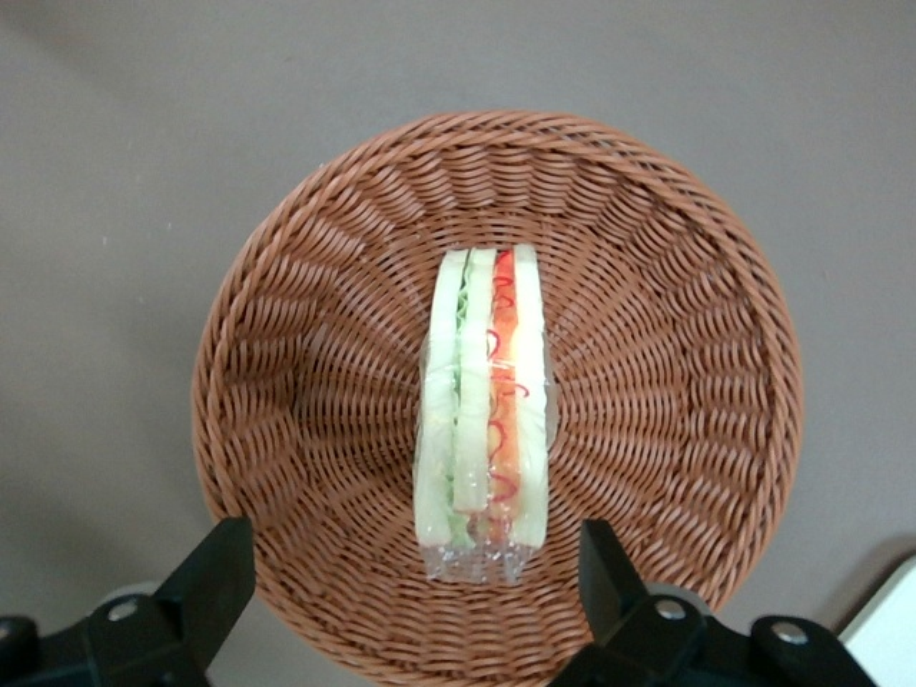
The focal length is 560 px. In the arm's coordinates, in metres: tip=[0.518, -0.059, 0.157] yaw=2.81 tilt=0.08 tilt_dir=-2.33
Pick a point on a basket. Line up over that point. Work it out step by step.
Basket: pixel (317, 372)
Going straight down, the gripper lands at: (424, 488)
Error right in the picture ≈ -0.060 m
Error up in the picture ≈ 0.028 m
Picture right, in the arm's axes = (cos(yaw), sin(yaw)) = (cos(2.81), sin(2.81)) = (-0.946, 0.326)
Picture up, in the arm's axes = (-sin(yaw), cos(yaw)) = (-0.326, -0.946)
Move = error right × picture right + error up × picture up = -0.060 × (-0.946, 0.326) + 0.028 × (-0.326, -0.946) = (0.048, -0.046) m
Target = tip + move = (0.518, -0.059) + (0.048, -0.046) = (0.566, -0.105) m
Distance to move = √(0.048² + (-0.046)²) = 0.066 m
Already lined up (within 0.02 m)? 0.066 ≥ 0.02, so no
